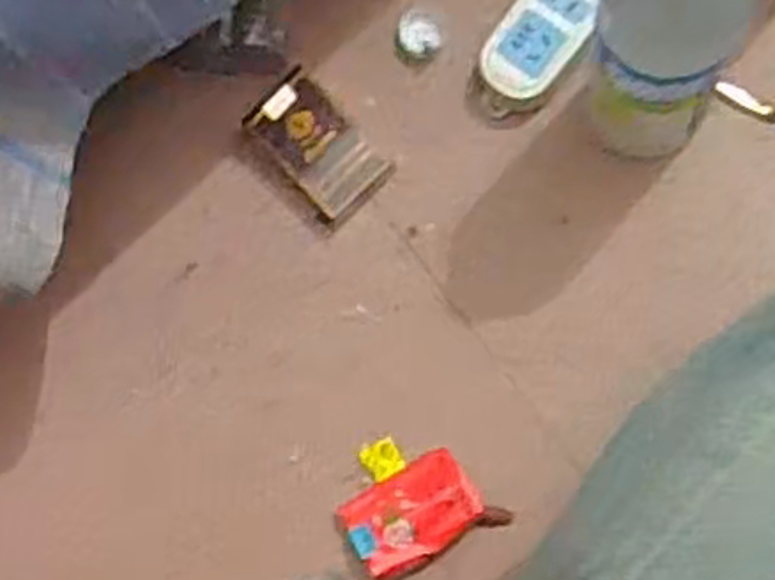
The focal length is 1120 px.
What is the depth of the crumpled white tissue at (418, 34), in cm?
76.2
